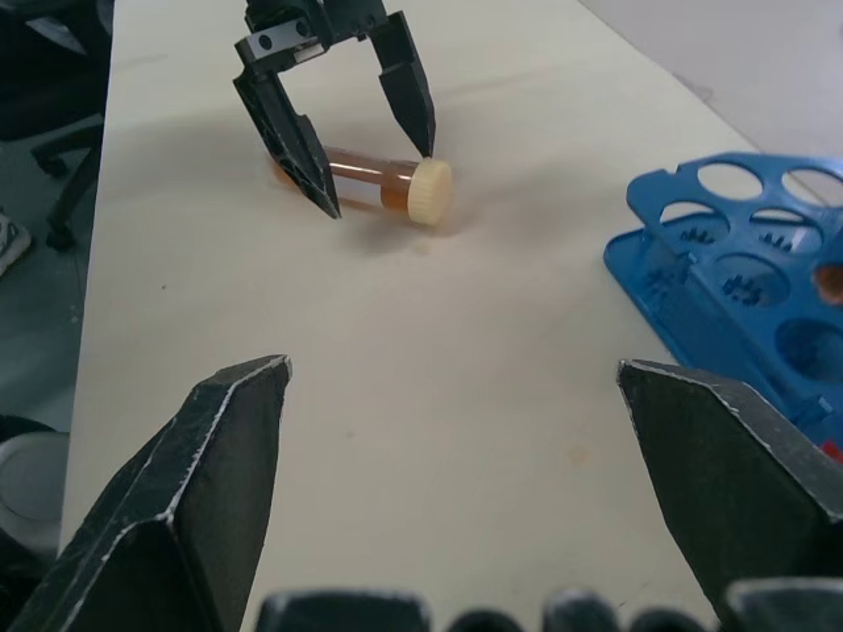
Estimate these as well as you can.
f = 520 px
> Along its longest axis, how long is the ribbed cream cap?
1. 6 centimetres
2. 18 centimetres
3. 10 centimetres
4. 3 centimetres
4
